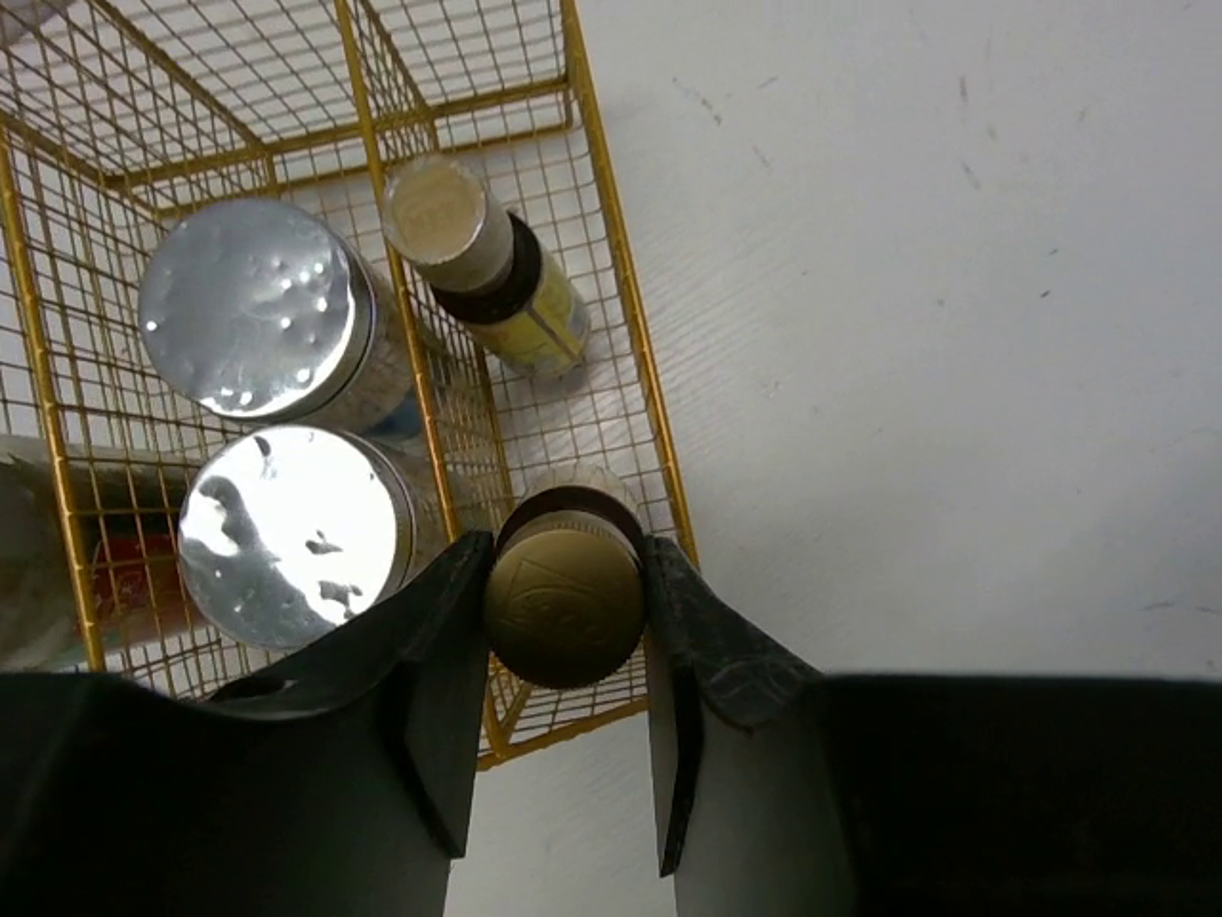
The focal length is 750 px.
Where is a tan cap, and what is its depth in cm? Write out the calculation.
Location: (566, 593)
Edges: (565, 528), (565, 686)
Apparent size = 686 - 528 = 158 px
Real size ~ 2.7 cm
Depth = focal length * real size / apparent size = 750 * 2.7 / 158 = 12.8 cm
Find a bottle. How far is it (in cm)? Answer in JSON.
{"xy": [485, 266], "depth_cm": 20.2}
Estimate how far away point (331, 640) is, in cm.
9.1
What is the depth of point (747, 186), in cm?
37.3
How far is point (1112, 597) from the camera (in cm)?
36.2
